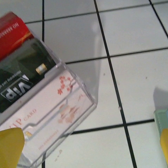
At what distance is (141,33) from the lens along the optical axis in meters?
0.220

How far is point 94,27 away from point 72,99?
0.142 m

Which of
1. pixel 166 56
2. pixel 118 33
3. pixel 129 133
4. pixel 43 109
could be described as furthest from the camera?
pixel 118 33

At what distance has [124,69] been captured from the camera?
196 mm

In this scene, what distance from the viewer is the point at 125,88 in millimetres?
184

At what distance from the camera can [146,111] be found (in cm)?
16.8

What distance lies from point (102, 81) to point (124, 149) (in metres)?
0.088

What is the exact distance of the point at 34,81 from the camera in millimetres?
156

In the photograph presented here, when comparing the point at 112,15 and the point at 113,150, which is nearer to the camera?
the point at 113,150

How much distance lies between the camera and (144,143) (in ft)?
0.505

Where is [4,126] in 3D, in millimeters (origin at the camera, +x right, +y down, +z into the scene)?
(-70, 38, 125)

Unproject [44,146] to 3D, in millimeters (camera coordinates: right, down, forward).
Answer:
(-43, 68, 151)

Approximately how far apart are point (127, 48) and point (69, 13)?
129mm

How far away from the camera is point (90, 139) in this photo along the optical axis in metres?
0.161

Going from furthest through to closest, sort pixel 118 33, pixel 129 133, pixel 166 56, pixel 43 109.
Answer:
pixel 118 33
pixel 166 56
pixel 129 133
pixel 43 109

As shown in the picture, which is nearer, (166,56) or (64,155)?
(64,155)

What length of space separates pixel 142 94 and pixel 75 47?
122mm

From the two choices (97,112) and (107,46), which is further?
(107,46)

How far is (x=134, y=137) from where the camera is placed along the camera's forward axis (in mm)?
157

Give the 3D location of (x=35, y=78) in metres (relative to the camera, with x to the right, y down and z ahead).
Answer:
(-0.054, -0.006, 0.156)

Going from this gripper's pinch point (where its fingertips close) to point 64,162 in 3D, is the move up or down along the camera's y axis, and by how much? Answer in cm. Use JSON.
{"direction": "down", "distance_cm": 5.3}

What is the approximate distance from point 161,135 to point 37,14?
27.6 cm

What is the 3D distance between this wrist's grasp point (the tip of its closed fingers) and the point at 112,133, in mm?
78

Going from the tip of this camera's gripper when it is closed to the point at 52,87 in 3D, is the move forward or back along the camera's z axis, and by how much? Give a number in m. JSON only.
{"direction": "forward", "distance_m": 0.044}

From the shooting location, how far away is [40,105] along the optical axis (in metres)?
0.136

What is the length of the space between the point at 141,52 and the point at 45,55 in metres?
0.140

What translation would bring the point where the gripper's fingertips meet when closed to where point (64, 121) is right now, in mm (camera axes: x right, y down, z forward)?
(-27, 8, 63)
